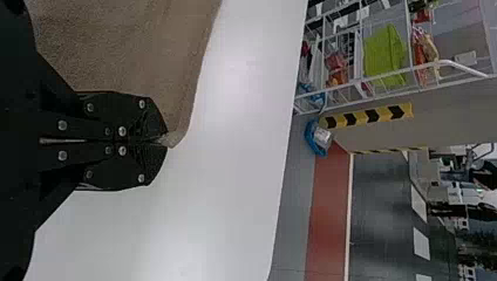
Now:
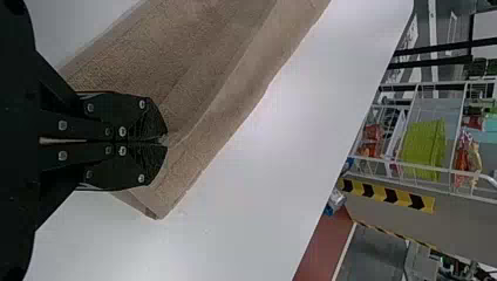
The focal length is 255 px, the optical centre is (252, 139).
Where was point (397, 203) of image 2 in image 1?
[380, 119]
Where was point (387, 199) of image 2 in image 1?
[370, 120]
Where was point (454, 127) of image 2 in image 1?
[404, 27]
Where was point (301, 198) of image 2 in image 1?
[260, 126]
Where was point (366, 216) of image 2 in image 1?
[357, 143]
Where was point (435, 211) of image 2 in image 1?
[415, 113]
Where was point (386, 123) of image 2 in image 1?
[346, 51]
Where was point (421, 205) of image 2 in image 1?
[401, 113]
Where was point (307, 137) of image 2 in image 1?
[244, 66]
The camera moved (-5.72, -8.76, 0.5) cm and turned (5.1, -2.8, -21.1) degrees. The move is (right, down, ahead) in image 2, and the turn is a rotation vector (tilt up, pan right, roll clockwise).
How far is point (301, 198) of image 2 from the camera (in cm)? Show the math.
In image 1: (260, 126)
Lens distortion: small
Corrected for the turn = (260, 126) rotated by (-5.1, 2.8, 21.1) degrees = (272, 154)
Parallax in y = 154 - 198 = -44 px
Pixels from centre = 154 - 139 = 15 px
Depth = (focal length · move down - pixels from centre · move ahead) / parallax = (255 · (-8.76) - 15 · 0.5) / (-44) = (-2233.8 - 7.5) / (-44) = -2241.3 / (-44) = 50.9 cm
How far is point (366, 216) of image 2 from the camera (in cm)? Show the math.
In image 1: (357, 143)
Lens distortion: small
Corrected for the turn = (357, 143) rotated by (-5.1, 2.8, 21.1) degrees = (360, 207)
Parallax in y = 207 - 216 = -9 px, too small to triangulate
Estimated depth ≈ 264.8 cm
